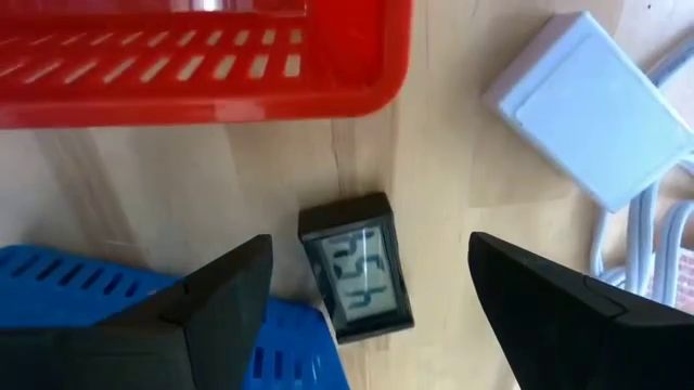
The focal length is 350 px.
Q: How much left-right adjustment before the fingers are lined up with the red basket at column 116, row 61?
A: Something like 6.0 cm left.
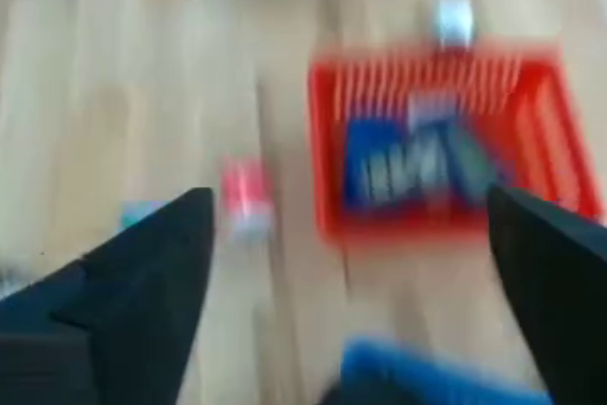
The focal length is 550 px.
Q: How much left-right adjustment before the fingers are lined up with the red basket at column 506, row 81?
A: Something like 11.3 cm right.
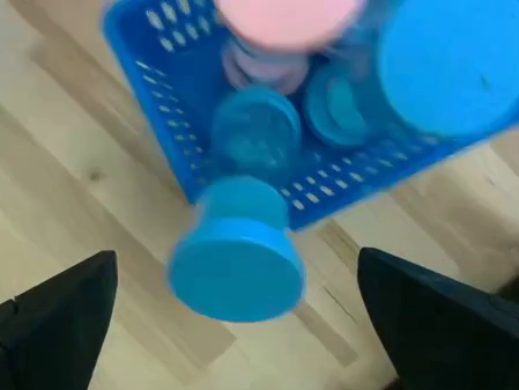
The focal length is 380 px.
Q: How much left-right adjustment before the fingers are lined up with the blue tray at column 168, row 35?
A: Something like 3.1 cm left.
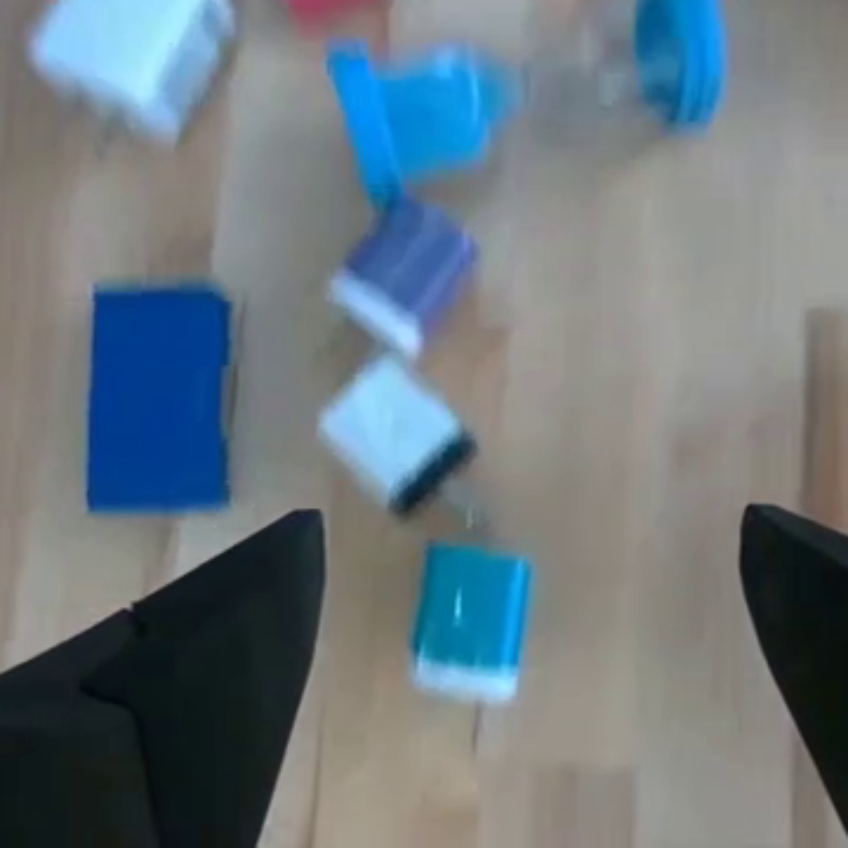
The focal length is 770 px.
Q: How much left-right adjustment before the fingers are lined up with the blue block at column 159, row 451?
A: Something like 9.6 cm left.
